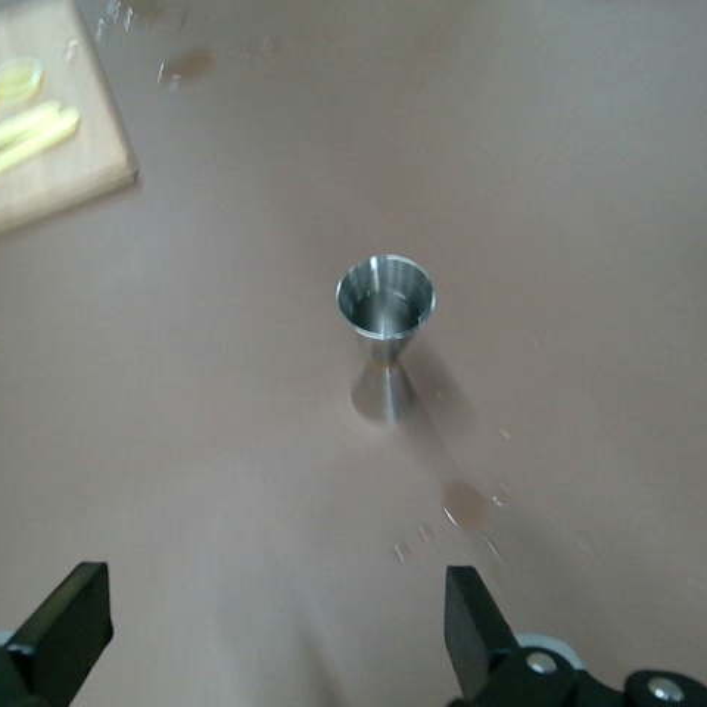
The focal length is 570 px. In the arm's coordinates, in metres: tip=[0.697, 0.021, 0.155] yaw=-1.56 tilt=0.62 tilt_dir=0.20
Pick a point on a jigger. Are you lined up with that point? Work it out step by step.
Jigger: at (385, 293)
Going straight down, the gripper lands at: (339, 624)
Error right in the picture ≈ 0.039 m
Error up in the picture ≈ 0.163 m
Picture right, in the arm's axes = (cos(yaw), sin(yaw)) = (cos(-1.56), sin(-1.56)) = (0.011, -1.000)
Picture up, in the arm's axes = (-sin(yaw), cos(yaw)) = (1.000, 0.011)
Move = error right × picture right + error up × picture up = 0.039 × (0.011, -1.000) + 0.163 × (1.000, 0.011) = (0.163, -0.037) m
New position = tip + move = (0.697, 0.021) + (0.163, -0.037) = (0.860, -0.016) m
Distance to move = √(0.163² + (-0.037)²) = 0.167 m
Lined up (within 0.02 m)? 0.167 ≥ 0.02, so no
